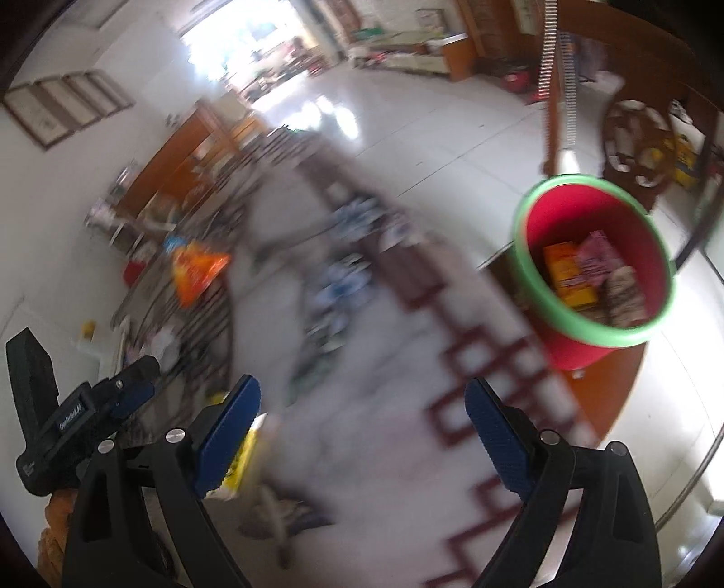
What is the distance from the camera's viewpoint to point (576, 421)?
0.140 metres

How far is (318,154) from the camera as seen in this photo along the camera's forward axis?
1.367 feet

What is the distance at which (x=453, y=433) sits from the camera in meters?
0.176

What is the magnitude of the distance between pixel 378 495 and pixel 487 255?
1030 millimetres

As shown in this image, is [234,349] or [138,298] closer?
[234,349]

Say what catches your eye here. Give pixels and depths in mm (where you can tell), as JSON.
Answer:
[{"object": "wooden chair", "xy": [620, 399]}, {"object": "red bin", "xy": [593, 267], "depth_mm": 302}]

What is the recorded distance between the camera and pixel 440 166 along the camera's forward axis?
1332mm

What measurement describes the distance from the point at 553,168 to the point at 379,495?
0.621 meters

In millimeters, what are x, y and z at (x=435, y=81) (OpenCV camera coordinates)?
(643, -1976, 1808)

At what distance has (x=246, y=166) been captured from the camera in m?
0.555

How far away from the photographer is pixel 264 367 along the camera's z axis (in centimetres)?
27.9

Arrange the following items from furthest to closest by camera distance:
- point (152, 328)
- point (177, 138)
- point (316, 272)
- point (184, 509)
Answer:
point (177, 138) > point (152, 328) > point (316, 272) > point (184, 509)

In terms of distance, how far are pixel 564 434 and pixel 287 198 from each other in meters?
0.442

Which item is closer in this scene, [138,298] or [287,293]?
[287,293]

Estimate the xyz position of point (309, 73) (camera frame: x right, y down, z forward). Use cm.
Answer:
(-89.6, -391.0, 342.3)

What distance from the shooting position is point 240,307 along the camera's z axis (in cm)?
33.7

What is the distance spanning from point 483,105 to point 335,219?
1906 mm

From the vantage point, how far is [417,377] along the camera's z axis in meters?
0.207
